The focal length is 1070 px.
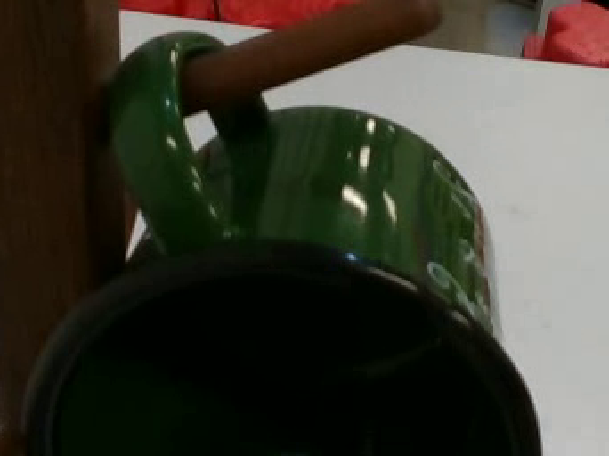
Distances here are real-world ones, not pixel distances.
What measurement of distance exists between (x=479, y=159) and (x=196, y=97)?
531mm

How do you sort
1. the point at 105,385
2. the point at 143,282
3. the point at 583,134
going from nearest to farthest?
the point at 143,282
the point at 105,385
the point at 583,134

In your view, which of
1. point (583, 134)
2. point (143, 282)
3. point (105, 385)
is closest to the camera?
point (143, 282)

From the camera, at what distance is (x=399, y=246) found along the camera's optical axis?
0.185m

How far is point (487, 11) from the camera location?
226.5 cm

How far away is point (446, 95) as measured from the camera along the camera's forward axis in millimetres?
767

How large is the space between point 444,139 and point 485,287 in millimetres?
525

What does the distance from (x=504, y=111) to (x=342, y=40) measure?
596 mm

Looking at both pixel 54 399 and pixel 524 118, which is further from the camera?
pixel 524 118

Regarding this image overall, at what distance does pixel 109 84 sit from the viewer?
19.2 centimetres

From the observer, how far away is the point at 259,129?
0.219 m

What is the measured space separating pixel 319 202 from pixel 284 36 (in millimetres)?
29

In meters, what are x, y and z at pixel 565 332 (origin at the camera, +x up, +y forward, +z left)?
(-0.056, 0.568, -0.140)

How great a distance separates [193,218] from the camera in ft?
0.587

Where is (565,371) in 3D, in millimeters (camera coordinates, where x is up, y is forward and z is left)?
(-74, 544, -134)

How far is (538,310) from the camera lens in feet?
1.909

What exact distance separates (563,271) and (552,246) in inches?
0.95

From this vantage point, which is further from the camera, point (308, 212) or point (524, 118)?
point (524, 118)

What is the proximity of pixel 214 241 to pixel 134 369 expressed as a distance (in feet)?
0.174

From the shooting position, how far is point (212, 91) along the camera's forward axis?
188 millimetres

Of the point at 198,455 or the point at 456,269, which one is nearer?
the point at 456,269

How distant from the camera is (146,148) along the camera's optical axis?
0.178 m

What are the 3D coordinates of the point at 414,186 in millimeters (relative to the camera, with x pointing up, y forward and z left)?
(8, 207, -21)
